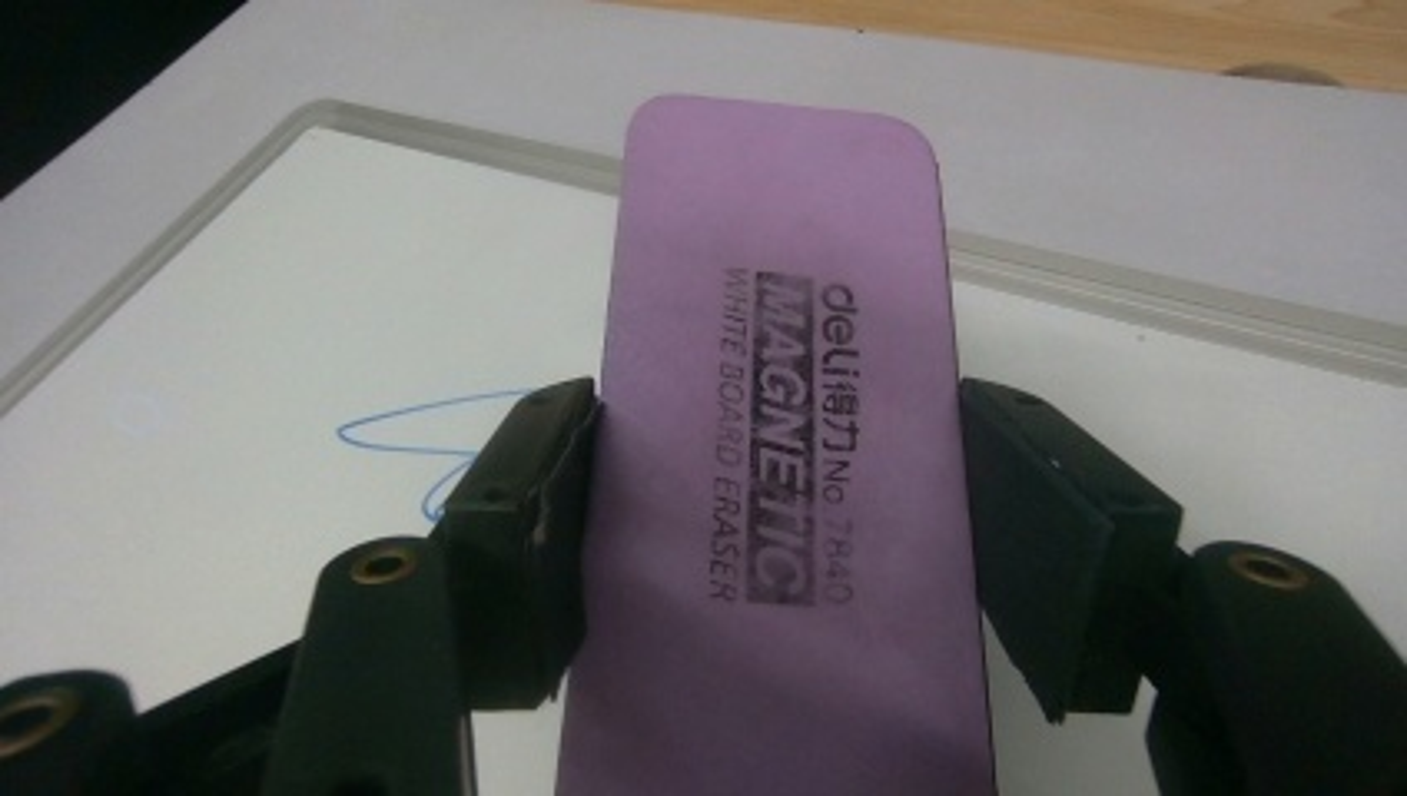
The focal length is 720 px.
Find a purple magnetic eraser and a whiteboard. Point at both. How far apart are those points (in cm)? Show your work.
Purple magnetic eraser: at (778, 668), depth ≈ 8.2 cm
Whiteboard: at (370, 293), depth ≈ 26.8 cm
Gap across the image ≈ 15.0 cm
Depth gap = 26.8 - 8.2 = 18.6 cm
Straight-line distance = √(gap across the image² + depth gap²) = √(15.0² + 18.6²) = 23.9 cm
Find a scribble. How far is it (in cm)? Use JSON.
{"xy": [353, 429], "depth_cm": 23.5}
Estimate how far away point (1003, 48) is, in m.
0.275
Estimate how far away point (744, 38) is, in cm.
31.4
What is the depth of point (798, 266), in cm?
10.2
